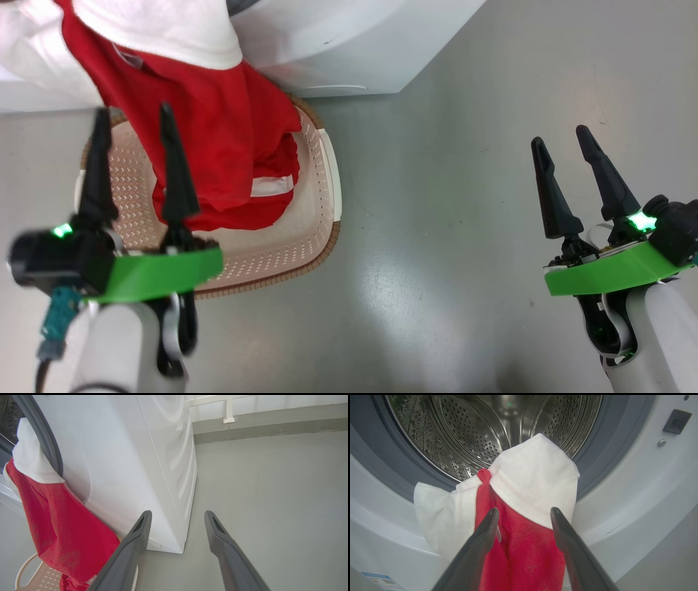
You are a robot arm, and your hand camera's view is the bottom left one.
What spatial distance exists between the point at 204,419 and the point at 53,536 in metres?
1.041

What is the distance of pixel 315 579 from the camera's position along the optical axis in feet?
0.940

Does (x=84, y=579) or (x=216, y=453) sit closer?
(x=84, y=579)

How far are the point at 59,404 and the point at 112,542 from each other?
302mm

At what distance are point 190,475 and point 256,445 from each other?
20.60 inches

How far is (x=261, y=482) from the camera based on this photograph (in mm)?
537

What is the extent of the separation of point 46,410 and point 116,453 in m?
0.114

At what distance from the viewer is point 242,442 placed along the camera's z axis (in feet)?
2.633

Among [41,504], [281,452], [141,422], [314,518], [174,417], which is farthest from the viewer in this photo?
[281,452]

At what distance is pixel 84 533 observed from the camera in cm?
29.1

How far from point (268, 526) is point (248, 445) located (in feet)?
1.788

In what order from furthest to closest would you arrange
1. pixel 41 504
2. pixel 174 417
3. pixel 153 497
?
pixel 174 417 → pixel 41 504 → pixel 153 497

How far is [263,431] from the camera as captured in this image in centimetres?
77.8

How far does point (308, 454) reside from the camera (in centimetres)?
58.6

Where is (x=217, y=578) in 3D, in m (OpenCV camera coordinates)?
(0.116, 0.220, 0.342)

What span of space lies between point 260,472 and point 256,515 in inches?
9.56

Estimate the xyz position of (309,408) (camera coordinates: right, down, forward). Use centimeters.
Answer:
(85.1, -53.0, 76.7)

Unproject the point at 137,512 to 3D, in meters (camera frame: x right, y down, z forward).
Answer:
(-0.071, 0.039, 0.270)

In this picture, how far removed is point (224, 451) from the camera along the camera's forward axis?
774mm

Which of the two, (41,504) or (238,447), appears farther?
(238,447)

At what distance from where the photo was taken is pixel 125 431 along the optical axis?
0.507ft

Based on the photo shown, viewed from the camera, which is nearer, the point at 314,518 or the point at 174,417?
the point at 174,417

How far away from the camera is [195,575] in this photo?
14.17 inches
